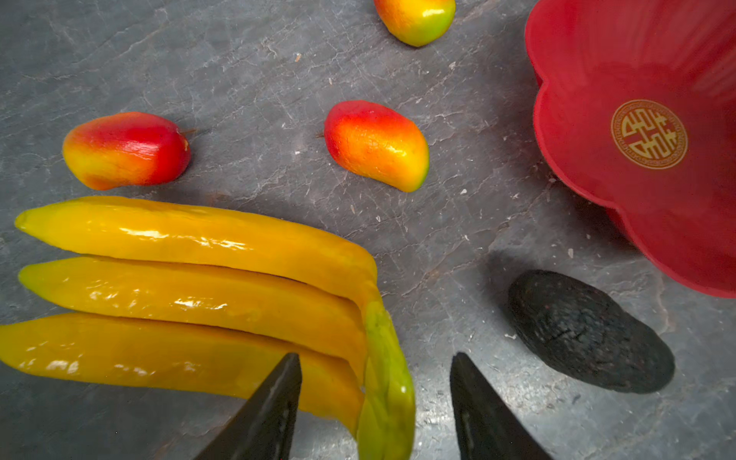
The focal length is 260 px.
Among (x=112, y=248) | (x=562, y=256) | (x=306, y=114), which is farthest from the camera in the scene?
(x=306, y=114)

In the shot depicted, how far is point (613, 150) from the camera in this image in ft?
0.69

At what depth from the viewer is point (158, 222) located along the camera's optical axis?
0.473 ft

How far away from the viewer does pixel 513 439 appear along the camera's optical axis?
2.42 inches

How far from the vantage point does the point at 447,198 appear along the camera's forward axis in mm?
205

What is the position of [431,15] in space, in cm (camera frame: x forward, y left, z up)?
(20.0, -4.7, 15.2)

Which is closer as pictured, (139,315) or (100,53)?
(139,315)

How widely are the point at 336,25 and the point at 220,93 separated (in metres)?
0.12

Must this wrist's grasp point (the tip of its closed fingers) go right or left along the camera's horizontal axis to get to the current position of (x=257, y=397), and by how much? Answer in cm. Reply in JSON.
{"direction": "left", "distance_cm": 3.1}

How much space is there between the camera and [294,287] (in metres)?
0.15

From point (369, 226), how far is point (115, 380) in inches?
6.56

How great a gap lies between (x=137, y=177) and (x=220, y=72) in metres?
0.12

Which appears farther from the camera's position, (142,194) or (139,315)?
(142,194)

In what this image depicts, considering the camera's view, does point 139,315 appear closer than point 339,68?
Yes

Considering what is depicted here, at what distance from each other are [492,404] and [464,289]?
12.3cm

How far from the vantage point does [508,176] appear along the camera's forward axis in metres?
0.21

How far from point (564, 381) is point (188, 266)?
0.25 metres

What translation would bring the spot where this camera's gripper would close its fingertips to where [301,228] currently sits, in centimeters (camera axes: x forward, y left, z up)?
(6.3, 4.2, 4.8)

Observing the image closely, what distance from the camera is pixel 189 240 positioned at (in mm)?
146

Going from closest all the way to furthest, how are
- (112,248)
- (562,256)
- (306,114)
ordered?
1. (112,248)
2. (562,256)
3. (306,114)

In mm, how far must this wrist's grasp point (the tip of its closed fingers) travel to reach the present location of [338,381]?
51

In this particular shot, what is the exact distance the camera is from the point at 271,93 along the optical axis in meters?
0.23

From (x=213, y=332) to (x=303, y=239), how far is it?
0.07 metres

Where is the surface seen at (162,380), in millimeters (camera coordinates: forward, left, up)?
(138, 112, -79)

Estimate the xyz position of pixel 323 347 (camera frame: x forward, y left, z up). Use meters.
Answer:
(0.138, 0.025, -0.062)

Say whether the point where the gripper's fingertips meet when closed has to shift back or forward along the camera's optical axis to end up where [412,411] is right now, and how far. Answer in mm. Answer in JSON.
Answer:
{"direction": "back", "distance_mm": 22}

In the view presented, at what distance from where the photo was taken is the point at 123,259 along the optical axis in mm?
148
